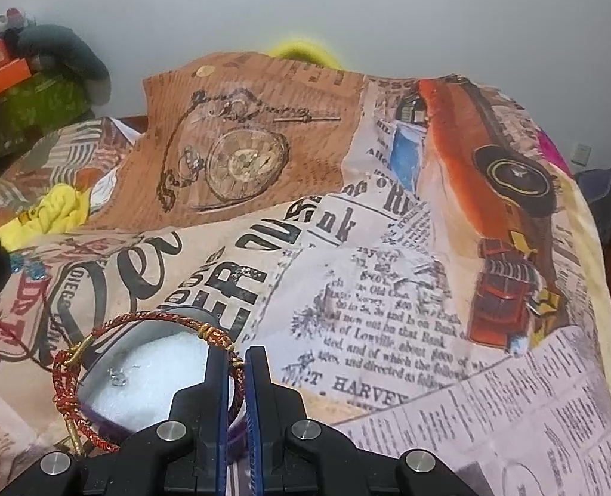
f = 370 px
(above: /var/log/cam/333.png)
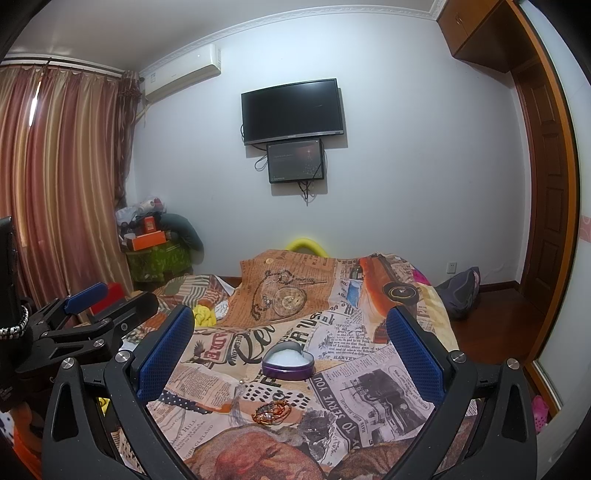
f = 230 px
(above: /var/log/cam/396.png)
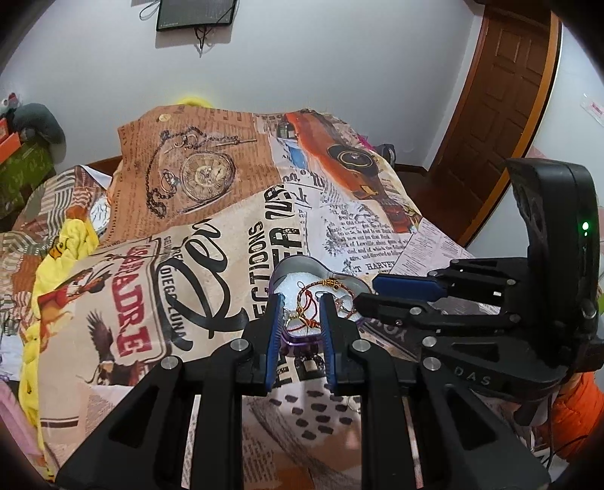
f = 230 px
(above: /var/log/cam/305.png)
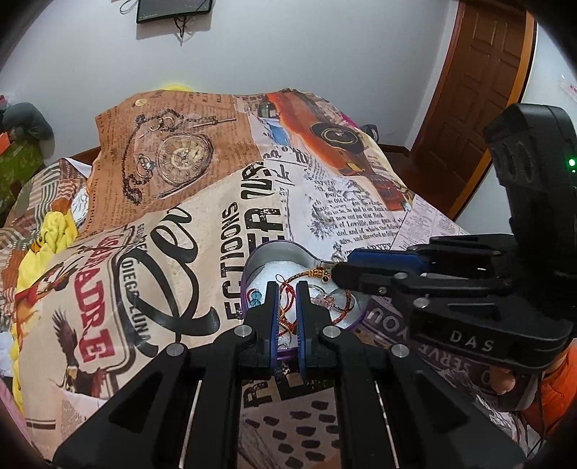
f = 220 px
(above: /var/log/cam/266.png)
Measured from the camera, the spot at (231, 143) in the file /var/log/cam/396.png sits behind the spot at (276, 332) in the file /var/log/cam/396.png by 107.6 cm.
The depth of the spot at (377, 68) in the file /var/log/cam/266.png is 122.4 cm.
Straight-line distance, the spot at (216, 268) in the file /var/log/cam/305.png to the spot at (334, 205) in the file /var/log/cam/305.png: 20.0 cm.
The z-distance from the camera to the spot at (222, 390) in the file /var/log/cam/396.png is 35.2 cm.
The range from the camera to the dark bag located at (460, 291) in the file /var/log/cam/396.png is 122.9 cm.
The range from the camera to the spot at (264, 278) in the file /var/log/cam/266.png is 17.3 cm.
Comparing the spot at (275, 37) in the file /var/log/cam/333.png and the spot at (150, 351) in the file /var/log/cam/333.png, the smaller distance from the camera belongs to the spot at (150, 351) in the file /var/log/cam/333.png.
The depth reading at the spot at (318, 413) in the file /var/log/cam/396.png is 28.3 cm.
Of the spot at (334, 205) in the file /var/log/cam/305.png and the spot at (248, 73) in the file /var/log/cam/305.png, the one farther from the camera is the spot at (248, 73) in the file /var/log/cam/305.png.
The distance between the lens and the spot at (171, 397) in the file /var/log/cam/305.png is 5.0 cm.
